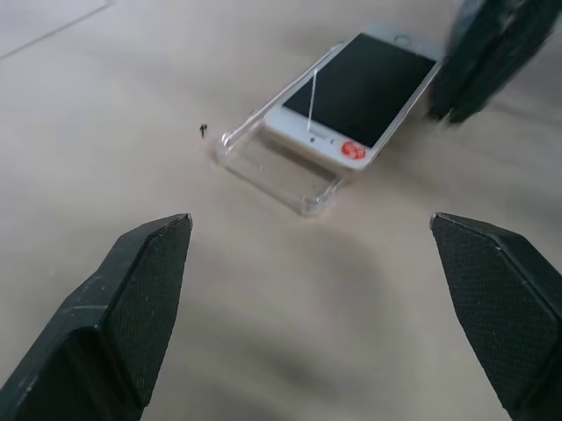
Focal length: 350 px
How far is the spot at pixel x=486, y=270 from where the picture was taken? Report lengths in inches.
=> Looks like 2.9 inches.
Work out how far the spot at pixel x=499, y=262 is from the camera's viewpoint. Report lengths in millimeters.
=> It's about 69 millimeters away.
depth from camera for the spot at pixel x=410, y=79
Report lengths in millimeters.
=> Roughly 194 millimeters.
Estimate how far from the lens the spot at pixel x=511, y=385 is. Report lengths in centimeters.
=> Approximately 6.6 centimeters.
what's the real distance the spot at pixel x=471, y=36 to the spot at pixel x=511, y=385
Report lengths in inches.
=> It comes to 4.7 inches.
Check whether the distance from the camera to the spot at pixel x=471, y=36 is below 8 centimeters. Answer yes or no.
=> No.
